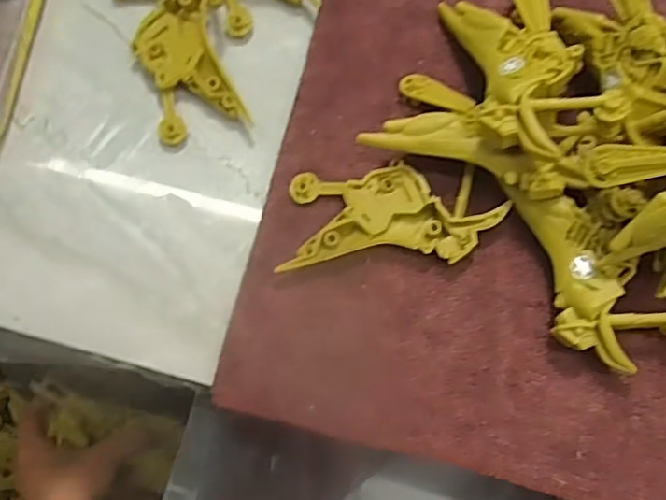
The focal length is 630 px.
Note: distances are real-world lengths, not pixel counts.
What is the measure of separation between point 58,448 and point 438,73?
403mm

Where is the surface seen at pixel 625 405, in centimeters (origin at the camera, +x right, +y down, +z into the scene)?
(13.0, 6.9, 26.4)

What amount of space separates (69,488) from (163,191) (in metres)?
0.259

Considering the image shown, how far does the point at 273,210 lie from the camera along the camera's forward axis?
12.13 inches

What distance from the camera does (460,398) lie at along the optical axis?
277 millimetres

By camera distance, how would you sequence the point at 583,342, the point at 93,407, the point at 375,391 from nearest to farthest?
the point at 583,342
the point at 375,391
the point at 93,407

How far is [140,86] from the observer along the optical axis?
0.339 m

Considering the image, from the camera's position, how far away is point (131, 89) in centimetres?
33.9

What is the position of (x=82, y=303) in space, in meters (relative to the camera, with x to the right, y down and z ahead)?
(-0.123, 0.027, 0.323)

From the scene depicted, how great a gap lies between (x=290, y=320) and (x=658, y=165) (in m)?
0.170

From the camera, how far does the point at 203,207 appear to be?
12.55 inches

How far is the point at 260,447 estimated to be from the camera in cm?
53.7

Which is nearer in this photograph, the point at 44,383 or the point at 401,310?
the point at 401,310

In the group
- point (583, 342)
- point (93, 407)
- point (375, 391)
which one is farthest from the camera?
point (93, 407)

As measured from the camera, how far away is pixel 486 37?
0.283m

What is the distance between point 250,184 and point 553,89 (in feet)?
0.491

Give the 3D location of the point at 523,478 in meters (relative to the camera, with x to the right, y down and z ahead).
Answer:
(0.086, 0.103, 0.269)

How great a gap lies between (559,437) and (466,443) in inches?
1.61

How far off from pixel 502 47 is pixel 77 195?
0.218 metres

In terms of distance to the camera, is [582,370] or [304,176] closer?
[582,370]

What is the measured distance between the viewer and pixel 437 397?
0.278 m

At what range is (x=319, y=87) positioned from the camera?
1.019 ft

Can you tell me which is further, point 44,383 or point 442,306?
point 44,383
